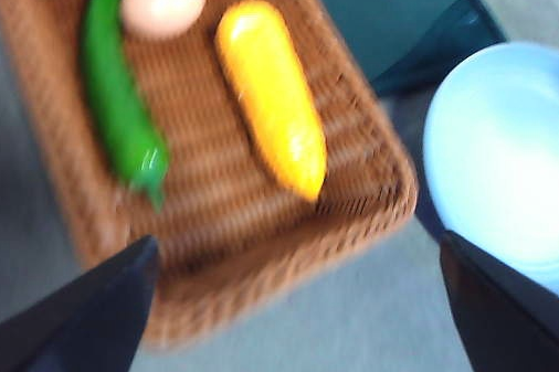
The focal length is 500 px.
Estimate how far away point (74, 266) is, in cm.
28.0
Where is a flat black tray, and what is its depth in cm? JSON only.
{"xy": [392, 6], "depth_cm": 49.1}
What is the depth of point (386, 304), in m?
0.34
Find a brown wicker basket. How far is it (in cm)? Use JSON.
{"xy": [215, 247], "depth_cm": 30.3}
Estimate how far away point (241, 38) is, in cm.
33.1
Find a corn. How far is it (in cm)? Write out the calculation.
Position in the image: (270, 116)
Edges: (238, 3), (313, 201)
Size in pixels = sqrt((313 - 238)^2 + (201 - 3)^2) = 212 px
Physical size ≈ 14.2 cm
Depth = focal length * physical size / size in pixels = 500 * 14.2 / 212 = 33.5 cm
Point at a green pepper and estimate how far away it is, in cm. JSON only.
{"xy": [117, 93], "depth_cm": 29.0}
